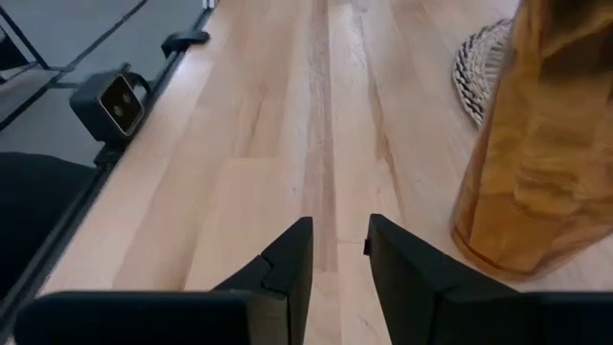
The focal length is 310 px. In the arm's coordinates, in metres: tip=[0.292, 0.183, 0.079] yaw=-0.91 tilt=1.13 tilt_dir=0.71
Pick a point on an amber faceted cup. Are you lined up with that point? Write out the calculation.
Amber faceted cup: at (533, 212)
Where the gripper would land if lowered vertically: (344, 314)
Offset right in the picture ≈ 0.092 m
Offset up in the picture ≈ 0.024 m
Picture right, in the arm's axes = (cos(yaw), sin(yaw)) = (cos(-0.91), sin(-0.91)) = (0.614, -0.790)
Picture up, in the arm's axes = (-sin(yaw), cos(yaw)) = (0.790, 0.614)
Move = offset right · picture right + offset up · picture up = 0.092 · (0.614, -0.790) + 0.024 · (0.790, 0.614) = (0.075, -0.058) m
Goal = tip + move = (0.292, 0.183) + (0.075, -0.058) = (0.367, 0.125) m
Length of the move = √(0.075² + (-0.058)²) = 0.095 m
Lined up (within 0.02 m)? 0.095 ≥ 0.02, so no
